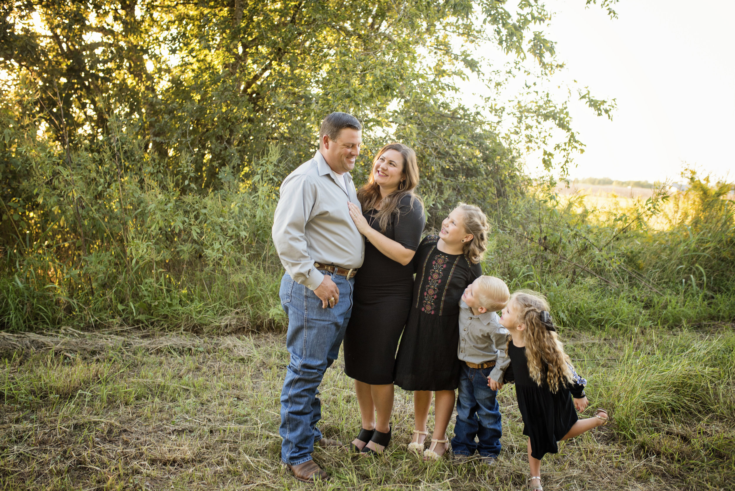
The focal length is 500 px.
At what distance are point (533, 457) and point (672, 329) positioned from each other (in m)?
3.31

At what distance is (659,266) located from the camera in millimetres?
5988

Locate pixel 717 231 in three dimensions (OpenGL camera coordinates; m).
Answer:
(4.28, 0.17, -6.06)

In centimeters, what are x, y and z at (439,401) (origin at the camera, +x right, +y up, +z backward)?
(41, -89, -283)

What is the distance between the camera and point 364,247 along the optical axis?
268 centimetres

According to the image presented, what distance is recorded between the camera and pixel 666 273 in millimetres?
5875

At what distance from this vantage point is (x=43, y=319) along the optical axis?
4.60 metres

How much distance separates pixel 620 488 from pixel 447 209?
4.70 m

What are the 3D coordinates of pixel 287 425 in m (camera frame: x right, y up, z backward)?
(-0.42, -0.95, -2.62)

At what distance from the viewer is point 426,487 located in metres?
2.55

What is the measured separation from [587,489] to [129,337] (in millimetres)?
3823

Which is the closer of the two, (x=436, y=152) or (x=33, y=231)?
(x=33, y=231)

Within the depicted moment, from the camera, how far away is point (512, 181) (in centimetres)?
686

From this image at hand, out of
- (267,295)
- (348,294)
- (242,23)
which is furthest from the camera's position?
(242,23)

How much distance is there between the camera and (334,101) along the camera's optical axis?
214 inches

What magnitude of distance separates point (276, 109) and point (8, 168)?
2.83 metres

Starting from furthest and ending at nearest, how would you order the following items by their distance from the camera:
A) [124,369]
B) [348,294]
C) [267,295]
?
[267,295] > [124,369] > [348,294]

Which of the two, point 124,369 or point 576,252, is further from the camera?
point 576,252

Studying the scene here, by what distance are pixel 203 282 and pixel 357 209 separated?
3.06m

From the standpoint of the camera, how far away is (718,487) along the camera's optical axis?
2.63 m

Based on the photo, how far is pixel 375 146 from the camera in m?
5.92

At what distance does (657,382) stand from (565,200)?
3421 millimetres
